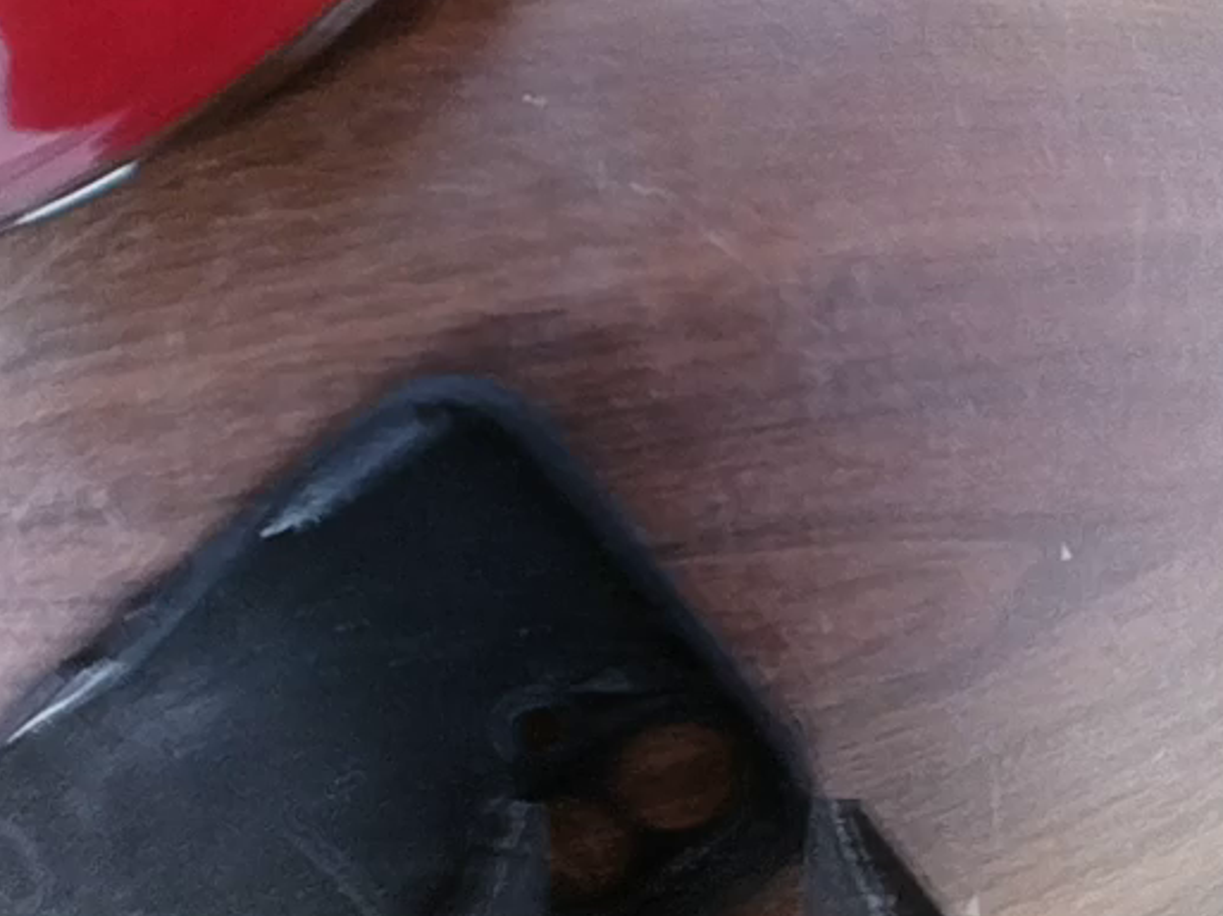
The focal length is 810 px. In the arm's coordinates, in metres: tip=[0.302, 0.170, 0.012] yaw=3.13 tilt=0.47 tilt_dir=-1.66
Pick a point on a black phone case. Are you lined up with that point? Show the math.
Black phone case: at (241, 797)
Spot straight below the gripper: (669, 825)
Error right in the picture ≈ -0.060 m
Error up in the picture ≈ 0.002 m
Picture right, in the arm's axes = (cos(yaw), sin(yaw)) = (cos(3.13), sin(3.13)) = (-1.000, 0.012)
Picture up, in the arm's axes = (-sin(yaw), cos(yaw)) = (-0.012, -1.000)
Move = error right × picture right + error up × picture up = -0.060 × (-1.000, 0.012) + 0.002 × (-0.012, -1.000) = (0.060, -0.003) m
Goal = tip + move = (0.302, 0.170) + (0.060, -0.003) = (0.362, 0.167) m
Length of the move = √(0.060² + (-0.003)²) = 0.060 m
Lined up (within 0.02 m)? 0.060 ≥ 0.02, so no
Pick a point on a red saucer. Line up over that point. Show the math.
Red saucer: at (51, 46)
Spot straight below the gripper: (669, 825)
Error right in the picture ≈ -0.090 m
Error up in the picture ≈ 0.110 m
Picture right, in the arm's axes = (cos(yaw), sin(yaw)) = (cos(3.13), sin(3.13)) = (-1.000, 0.012)
Picture up, in the arm's axes = (-sin(yaw), cos(yaw)) = (-0.012, -1.000)
Move = error right × picture right + error up × picture up = -0.090 × (-1.000, 0.012) + 0.110 × (-0.012, -1.000) = (0.089, -0.111) m
Goal = tip + move = (0.302, 0.170) + (0.089, -0.111) = (0.391, 0.059) m
Length of the move = √(0.089² + (-0.111)²) = 0.142 m
Lined up before the move (within 0.02 m)? 0.142 ≥ 0.02, so no
